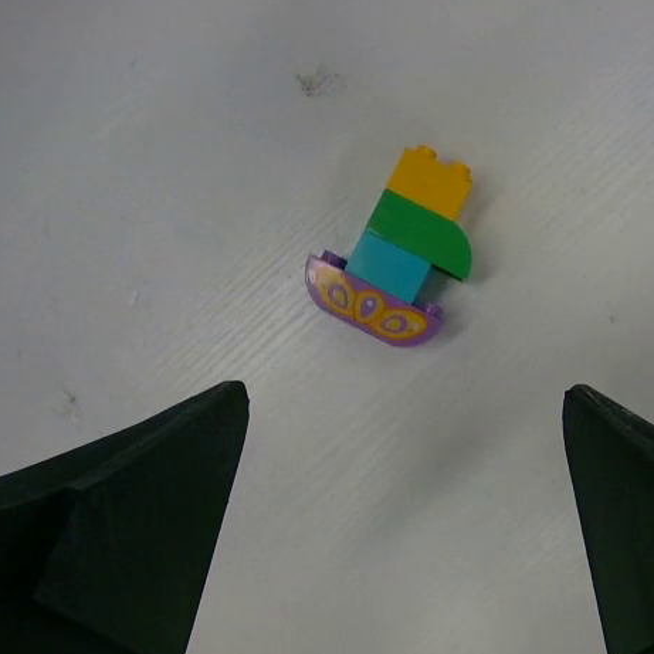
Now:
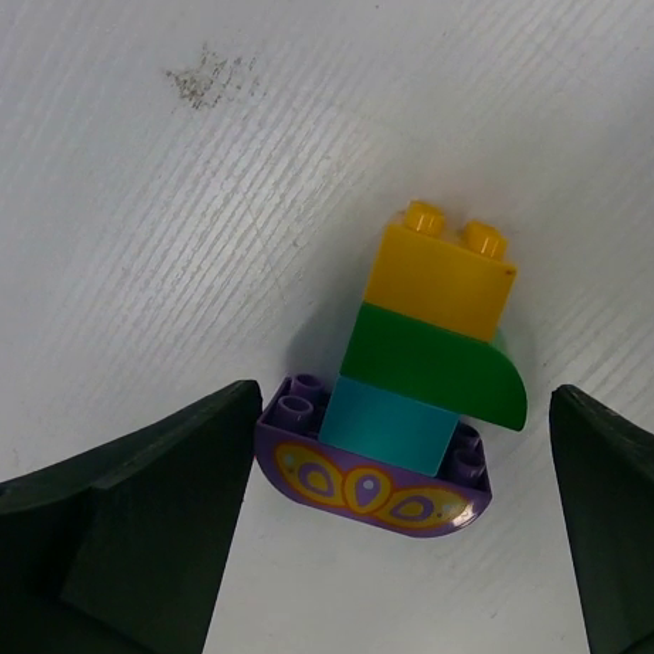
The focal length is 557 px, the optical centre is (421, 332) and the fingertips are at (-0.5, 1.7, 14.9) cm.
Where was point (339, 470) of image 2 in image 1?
[354, 291]
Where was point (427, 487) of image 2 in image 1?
[405, 310]
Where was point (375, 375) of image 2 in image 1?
[384, 232]
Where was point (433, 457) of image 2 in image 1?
[411, 290]
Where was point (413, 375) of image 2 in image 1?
[406, 234]
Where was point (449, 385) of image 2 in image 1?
[425, 242]
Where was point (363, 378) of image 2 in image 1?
[377, 233]
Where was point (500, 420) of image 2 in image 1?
[452, 270]
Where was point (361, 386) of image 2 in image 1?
[374, 238]
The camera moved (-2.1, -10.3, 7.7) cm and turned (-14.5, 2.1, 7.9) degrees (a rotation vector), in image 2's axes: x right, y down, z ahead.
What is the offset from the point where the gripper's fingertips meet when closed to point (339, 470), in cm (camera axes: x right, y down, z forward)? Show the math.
Same point in image 1: (354, 291)
Lens distortion: small
Corrected for the turn = (354, 291) rotated by (14.5, -2.1, -7.9) degrees = (314, 155)
Disparity in y = 155 - 470 = -315 px
Pixels from centre = 155 - 332 = -177 px
Depth = (focal length · move down - pixels from centre · move ahead) / disparity = (557 · (-10.3) - (-177) · 7.7) / (-315) = (-5737.1 - (-1362.9)) / (-315) = -4374.2 / (-315) = 13.9 cm
Right of the camera = (x - centre x) · depth / focal length = (339 - 421) · 13.9 / 557 = -2.0 cm
Down from the camera = (y - centre y) · depth / focal length = (470 - 332) · 13.9 / 557 = 3.4 cm
Offset = (right, down, depth) - fingertips = (-2.0, 3.4, 13.9) - (-0.5, 1.7, 14.9) = (-1.5, 1.7, -1.0) cm
Between the fingers? yes
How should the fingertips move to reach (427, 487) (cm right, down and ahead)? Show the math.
Same point in image 1: (405, 310)
Lens distortion: small
Corrected for the turn = (405, 310) rotated by (14.5, -2.1, -7.9) degrees = (370, 169)
Disparity in y = 169 - 487 = -318 px
Pixels from centre = 169 - 332 = -163 px
Depth = (focal length · move down - pixels from centre · move ahead) / disparity = (557 · (-10.3) - (-163) · 7.7) / (-318) = (-5737.1 - (-1255.1)) / (-318) = -4482 / (-318) = 14.1 cm
Right of the camera = (x - centre x) · depth / focal length = (427 - 421) · 14.1 / 557 = 0.2 cm
Down from the camera = (y - centre y) · depth / focal length = (487 - 332) · 14.1 / 557 = 3.9 cm
Offset = (right, down, depth) - fingertips = (0.2, 3.9, 14.1) - (-0.5, 1.7, 14.9) = (0.7, 2.2, -0.8) cm
Between the fingers? yes
